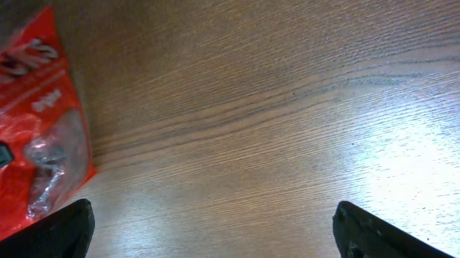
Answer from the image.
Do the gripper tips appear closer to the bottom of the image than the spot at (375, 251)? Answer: no
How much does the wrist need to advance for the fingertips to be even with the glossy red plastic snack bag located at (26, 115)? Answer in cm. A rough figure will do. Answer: approximately 10 cm
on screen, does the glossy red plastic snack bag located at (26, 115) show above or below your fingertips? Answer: above
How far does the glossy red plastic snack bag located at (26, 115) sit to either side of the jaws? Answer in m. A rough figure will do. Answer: left 0.14 m
